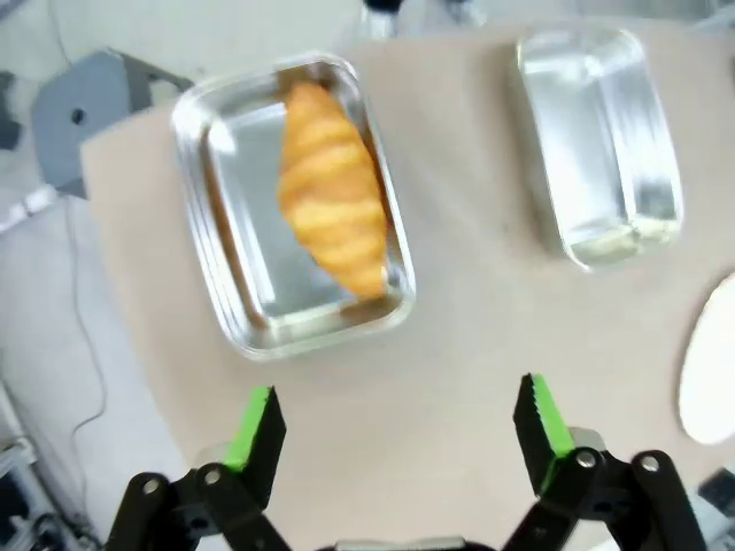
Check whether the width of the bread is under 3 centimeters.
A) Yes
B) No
B
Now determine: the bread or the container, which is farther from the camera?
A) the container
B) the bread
A
